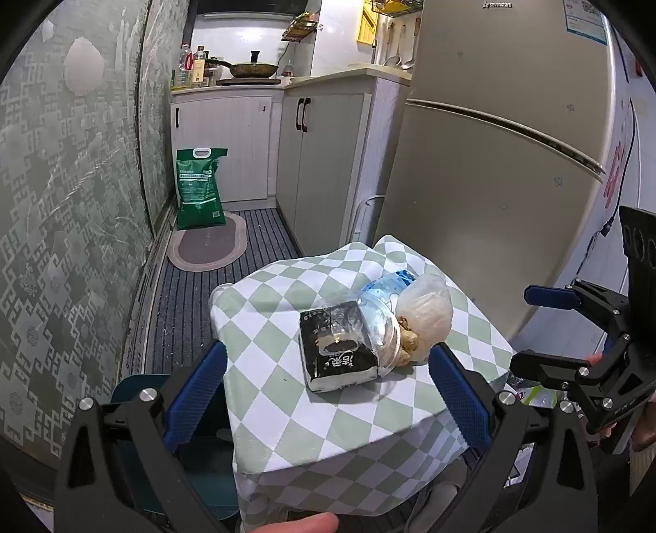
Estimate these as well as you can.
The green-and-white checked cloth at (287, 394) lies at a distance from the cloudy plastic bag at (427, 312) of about 137 millimeters.
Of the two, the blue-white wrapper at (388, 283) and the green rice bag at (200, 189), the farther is the green rice bag.
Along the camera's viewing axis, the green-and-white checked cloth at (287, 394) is 176 millimeters out.
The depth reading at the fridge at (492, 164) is 279 millimeters.
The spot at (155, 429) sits 48 millimeters from the camera.
